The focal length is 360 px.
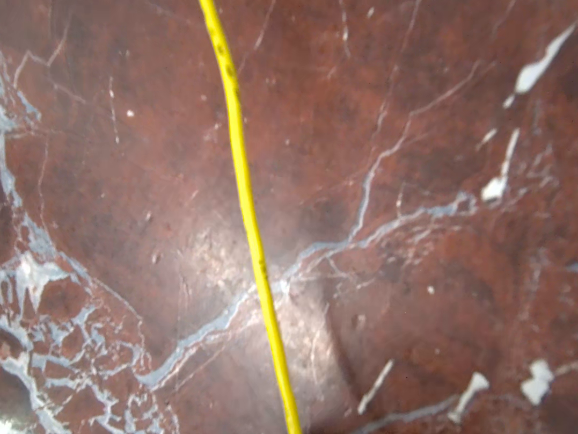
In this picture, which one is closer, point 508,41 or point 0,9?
point 508,41

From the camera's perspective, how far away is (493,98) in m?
0.08

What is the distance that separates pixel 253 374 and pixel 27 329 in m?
0.09

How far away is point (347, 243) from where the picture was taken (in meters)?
0.09

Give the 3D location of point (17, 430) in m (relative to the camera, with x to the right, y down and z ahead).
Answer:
(-0.100, 0.074, 0.131)

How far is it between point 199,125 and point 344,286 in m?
0.06

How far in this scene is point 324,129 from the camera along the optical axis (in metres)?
0.09

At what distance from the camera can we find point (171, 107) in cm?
10.9

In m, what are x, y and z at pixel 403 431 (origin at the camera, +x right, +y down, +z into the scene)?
(0.028, 0.050, 0.083)

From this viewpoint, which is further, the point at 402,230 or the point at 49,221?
the point at 49,221

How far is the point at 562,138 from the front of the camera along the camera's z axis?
2.94 inches

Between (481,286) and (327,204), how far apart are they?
40mm

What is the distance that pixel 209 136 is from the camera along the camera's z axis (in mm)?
104

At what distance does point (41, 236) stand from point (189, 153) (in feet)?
0.21

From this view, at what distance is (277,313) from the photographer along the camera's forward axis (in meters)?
0.10

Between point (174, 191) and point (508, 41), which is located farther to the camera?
point (174, 191)

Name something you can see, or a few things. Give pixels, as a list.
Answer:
- thin yellow cable [247,203]

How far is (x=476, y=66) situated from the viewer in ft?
0.27
